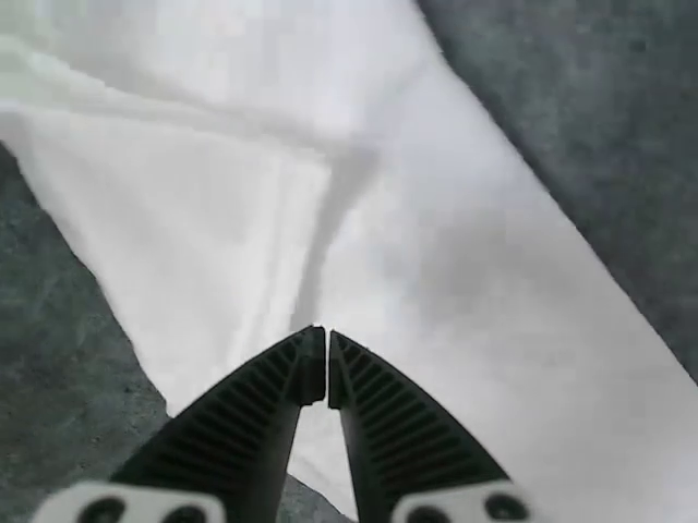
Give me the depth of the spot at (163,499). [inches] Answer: 2.8 inches
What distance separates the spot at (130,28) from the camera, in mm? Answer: 141 millimeters
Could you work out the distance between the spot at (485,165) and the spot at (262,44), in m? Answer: 0.078 meters
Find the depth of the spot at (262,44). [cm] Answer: 14.3 centimeters
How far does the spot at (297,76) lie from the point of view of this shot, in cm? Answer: 14.7 centimeters
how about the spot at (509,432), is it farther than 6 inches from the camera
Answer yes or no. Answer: yes
